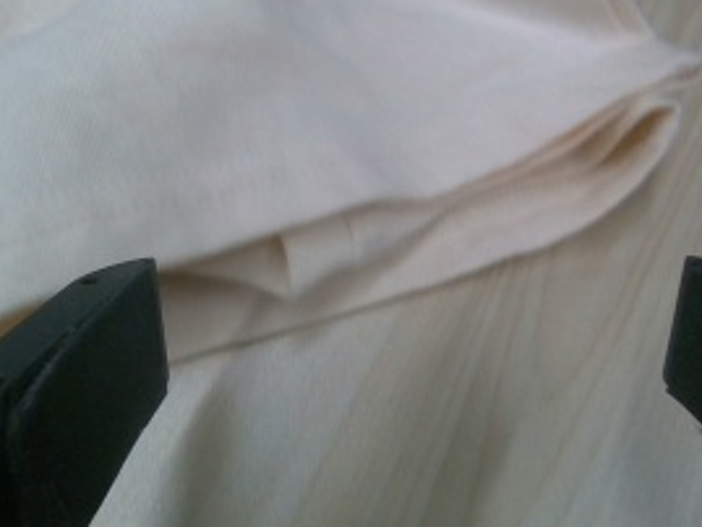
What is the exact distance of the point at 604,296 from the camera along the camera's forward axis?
0.142m

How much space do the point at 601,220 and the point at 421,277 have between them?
0.055 metres

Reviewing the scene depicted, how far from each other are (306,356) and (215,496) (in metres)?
0.034

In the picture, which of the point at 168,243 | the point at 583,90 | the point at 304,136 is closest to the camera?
the point at 168,243

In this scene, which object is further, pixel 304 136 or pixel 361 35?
pixel 361 35

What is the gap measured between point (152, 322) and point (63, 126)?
5.4 cm

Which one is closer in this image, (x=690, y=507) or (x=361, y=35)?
(x=690, y=507)

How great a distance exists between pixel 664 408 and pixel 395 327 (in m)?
0.065

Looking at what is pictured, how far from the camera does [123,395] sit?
0.079 metres

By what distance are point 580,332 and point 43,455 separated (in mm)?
117

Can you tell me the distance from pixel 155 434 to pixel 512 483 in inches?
3.00

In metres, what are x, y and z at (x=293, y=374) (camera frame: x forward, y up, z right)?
(0.128, -0.025, -0.013)

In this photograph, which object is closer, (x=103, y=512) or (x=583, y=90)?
(x=103, y=512)

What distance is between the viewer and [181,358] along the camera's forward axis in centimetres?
12.8

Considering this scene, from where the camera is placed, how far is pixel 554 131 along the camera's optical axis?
140 millimetres

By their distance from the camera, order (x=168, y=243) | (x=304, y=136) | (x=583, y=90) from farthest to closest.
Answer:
(x=583, y=90) → (x=304, y=136) → (x=168, y=243)

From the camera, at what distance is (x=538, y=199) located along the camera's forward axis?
0.146 meters

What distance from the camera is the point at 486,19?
16.1 cm

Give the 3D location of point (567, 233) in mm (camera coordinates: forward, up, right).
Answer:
(144, 8, 56)

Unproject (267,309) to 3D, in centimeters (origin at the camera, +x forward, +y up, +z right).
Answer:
(13.1, -1.0, -1.9)

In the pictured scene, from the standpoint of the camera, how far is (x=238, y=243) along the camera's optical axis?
0.110 m

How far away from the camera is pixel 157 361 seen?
0.088 meters

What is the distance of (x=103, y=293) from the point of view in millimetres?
77
